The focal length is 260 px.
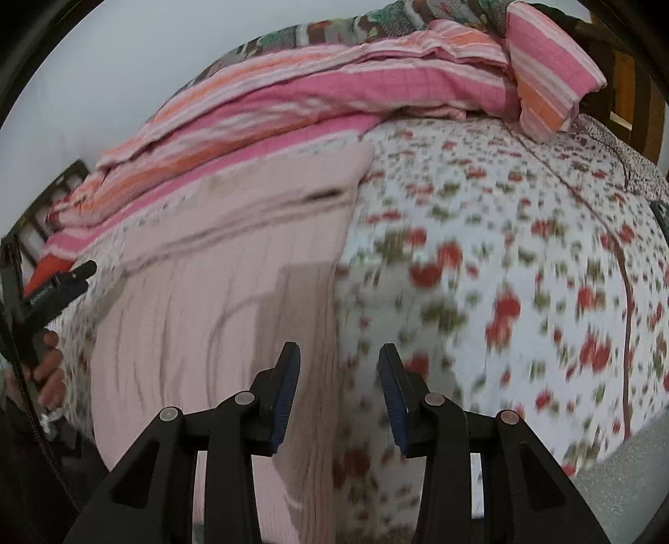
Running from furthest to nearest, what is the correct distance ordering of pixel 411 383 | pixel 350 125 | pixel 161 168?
pixel 161 168
pixel 350 125
pixel 411 383

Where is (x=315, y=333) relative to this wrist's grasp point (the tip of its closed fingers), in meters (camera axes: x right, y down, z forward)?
(-0.017, -0.005, 0.036)

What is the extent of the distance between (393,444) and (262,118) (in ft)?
1.80

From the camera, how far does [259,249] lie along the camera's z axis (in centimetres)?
22.5

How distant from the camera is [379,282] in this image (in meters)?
0.17

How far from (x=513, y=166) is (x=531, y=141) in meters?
0.16

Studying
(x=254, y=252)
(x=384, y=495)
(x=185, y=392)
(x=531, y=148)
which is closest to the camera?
(x=384, y=495)

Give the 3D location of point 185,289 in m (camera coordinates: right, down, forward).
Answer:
(-0.153, 0.005, 0.223)

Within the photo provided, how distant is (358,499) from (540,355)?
14.2 cm

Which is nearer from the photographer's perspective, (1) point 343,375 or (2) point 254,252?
(1) point 343,375

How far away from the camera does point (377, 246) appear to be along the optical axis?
0.19 m

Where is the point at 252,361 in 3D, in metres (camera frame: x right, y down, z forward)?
(-0.060, 0.053, 0.166)

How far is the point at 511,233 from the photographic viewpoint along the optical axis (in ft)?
0.55

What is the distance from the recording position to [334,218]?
0.23 metres

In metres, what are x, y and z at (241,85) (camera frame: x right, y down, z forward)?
(-0.197, -0.397, 0.370)

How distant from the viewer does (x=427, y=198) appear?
0.725 feet

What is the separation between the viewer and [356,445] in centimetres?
13.2

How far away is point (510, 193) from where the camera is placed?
8.09 inches

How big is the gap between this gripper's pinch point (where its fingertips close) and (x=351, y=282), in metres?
0.06

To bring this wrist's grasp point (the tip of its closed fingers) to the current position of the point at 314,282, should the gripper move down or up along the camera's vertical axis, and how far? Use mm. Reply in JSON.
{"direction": "up", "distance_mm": 38}

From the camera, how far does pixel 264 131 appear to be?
446mm

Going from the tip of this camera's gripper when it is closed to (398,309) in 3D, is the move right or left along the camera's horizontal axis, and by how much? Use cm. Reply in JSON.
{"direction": "right", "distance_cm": 3.5}

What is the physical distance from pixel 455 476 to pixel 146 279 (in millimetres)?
360

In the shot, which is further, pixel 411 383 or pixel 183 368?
pixel 183 368

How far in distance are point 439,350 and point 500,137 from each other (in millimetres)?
395

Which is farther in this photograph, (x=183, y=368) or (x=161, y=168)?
(x=161, y=168)

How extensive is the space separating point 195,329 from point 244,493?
7.30 inches
